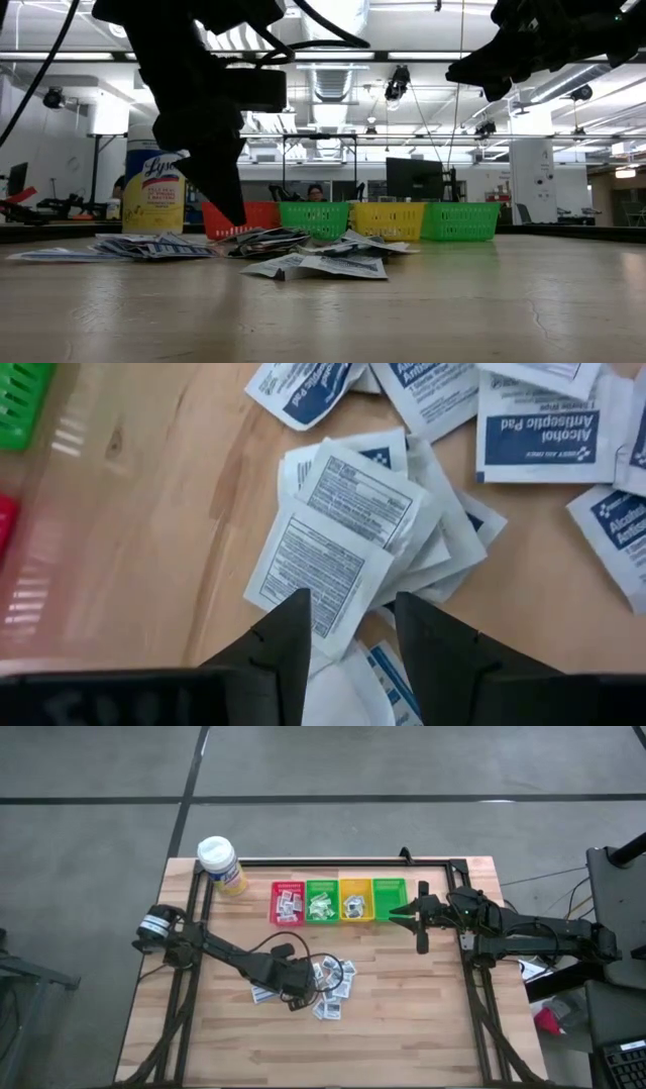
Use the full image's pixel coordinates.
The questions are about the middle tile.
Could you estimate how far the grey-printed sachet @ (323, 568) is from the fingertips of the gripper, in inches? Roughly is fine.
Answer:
around 1 inch
